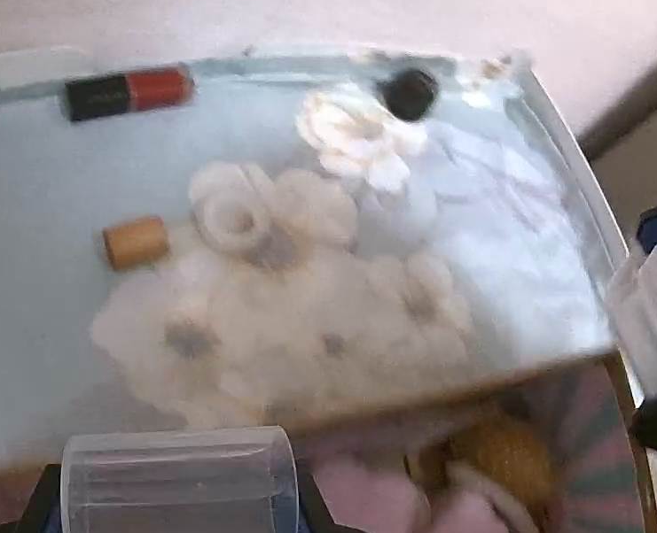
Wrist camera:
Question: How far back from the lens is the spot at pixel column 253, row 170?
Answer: Close to 344 mm.

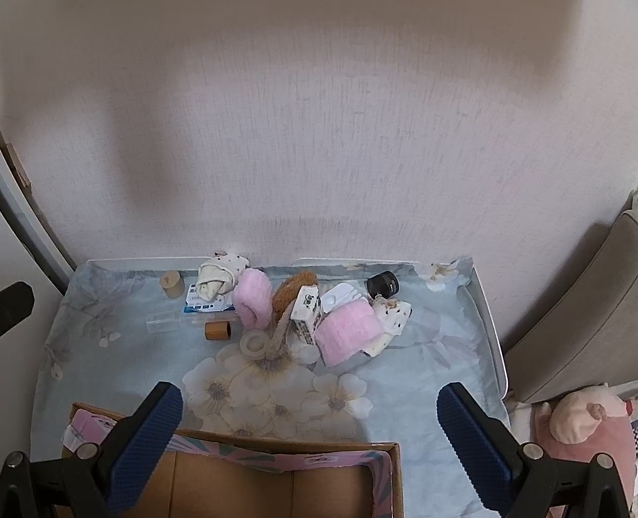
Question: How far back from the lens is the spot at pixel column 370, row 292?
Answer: Close to 386 mm.

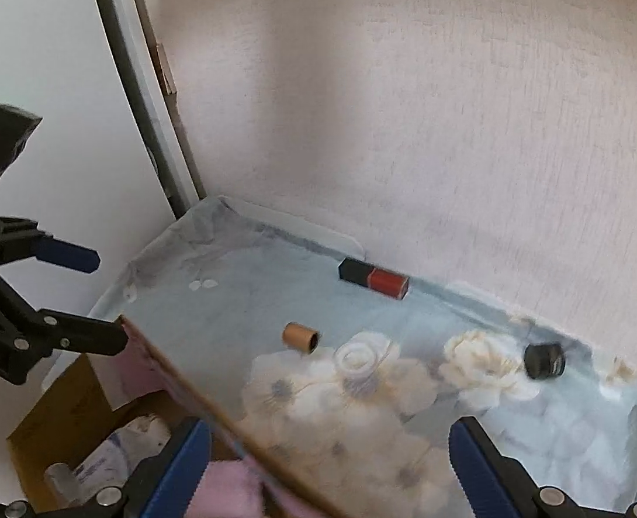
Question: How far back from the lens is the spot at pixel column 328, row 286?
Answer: Close to 424 mm.

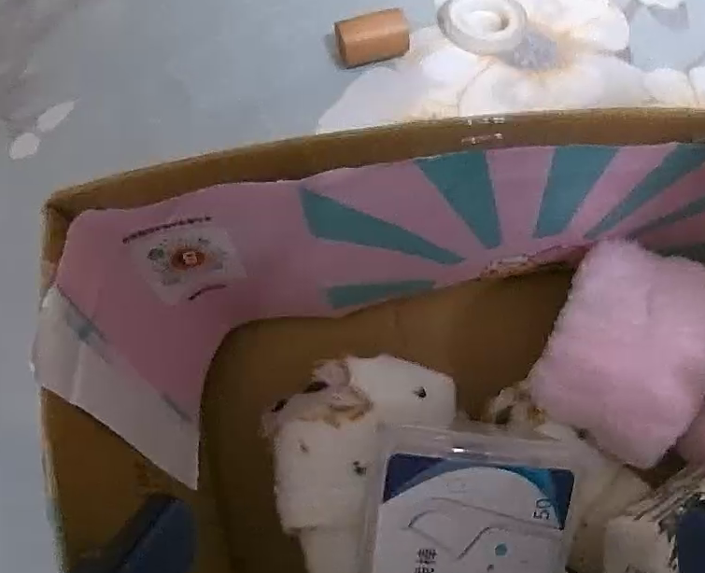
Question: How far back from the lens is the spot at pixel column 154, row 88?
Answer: Close to 268 mm.

